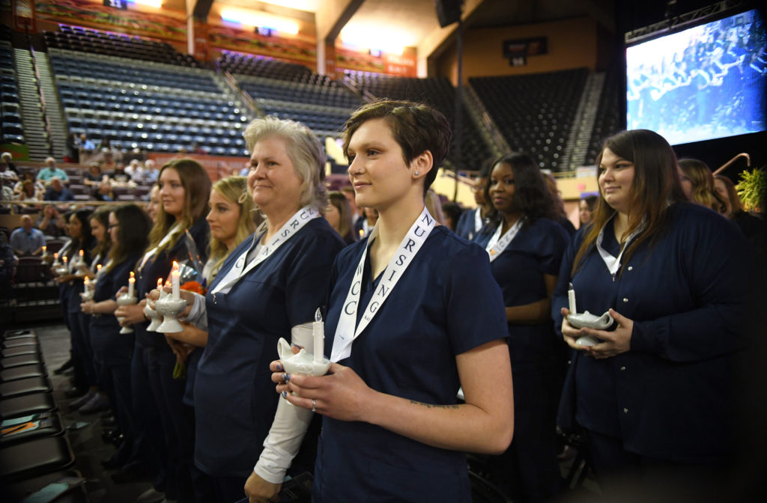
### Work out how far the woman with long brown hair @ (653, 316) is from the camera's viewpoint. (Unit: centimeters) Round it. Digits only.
155

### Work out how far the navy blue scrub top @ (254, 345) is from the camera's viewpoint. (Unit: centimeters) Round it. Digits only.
153

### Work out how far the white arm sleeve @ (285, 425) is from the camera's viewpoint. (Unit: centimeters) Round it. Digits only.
138

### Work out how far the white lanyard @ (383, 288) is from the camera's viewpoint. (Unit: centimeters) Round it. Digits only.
116

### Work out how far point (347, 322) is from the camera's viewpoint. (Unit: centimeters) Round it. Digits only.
118

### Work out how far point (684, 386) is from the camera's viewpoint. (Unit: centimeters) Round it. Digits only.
149

